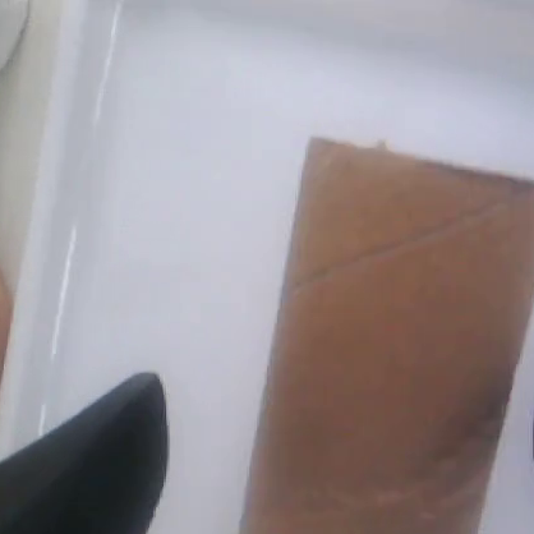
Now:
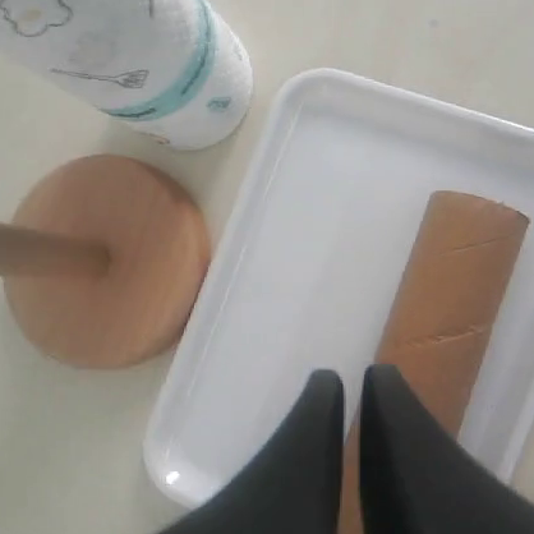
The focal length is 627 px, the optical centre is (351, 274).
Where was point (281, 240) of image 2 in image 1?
[137, 271]
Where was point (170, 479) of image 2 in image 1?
out of view
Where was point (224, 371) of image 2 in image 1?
hidden
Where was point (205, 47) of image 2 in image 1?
out of view
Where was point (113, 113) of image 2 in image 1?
out of view
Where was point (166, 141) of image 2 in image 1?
out of view
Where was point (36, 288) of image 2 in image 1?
out of view
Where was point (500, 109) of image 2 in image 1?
out of view
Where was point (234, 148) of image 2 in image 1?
[13, 95]
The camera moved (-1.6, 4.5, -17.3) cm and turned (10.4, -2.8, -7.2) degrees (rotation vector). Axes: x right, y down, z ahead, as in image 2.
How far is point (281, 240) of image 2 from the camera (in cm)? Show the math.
In image 1: (137, 271)
Lens distortion: small
Without the rotation = (137, 271) rotated by (-10.4, 2.8, 7.2) degrees = (163, 360)
Parallax in y = 360 - 240 = 120 px
Pixels from centre = 360 - 274 = 86 px
Depth = (focal length * move down - pixels from centre * move ahead) / parallax = (627 * 4.5 - 86 * (-17.3)) / 120 = (2821.5 - (-1487.8)) / 120 = 4309.3 / 120 = 35.9 cm
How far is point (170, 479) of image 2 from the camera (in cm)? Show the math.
In image 1: out of view, so can't triangulate
Estimated depth ~ 36.1 cm
